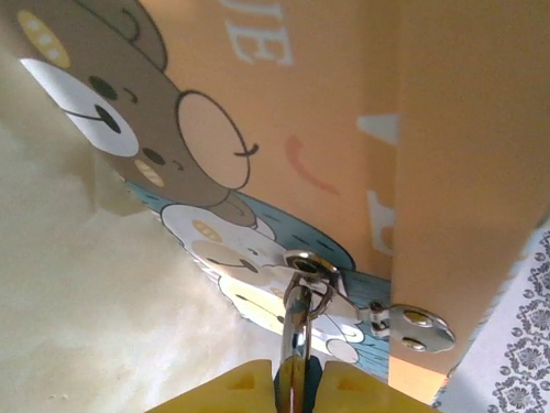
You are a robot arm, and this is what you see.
> Camera-to-pixel [151, 158] range? I need it in inches.
roughly 2.8 inches
> camera to pixel [19, 408] distance pls
I need it in inches.
roughly 3.2 inches
> Of pixel [281, 166] and pixel [504, 403], which is a longer way from the camera?
pixel [504, 403]
> Distance of pixel [409, 346] from the lens? I need it in inches.
roughly 3.4 inches
> How far does the camera sit from pixel [228, 365]? I need it in inches.
roughly 6.4 inches
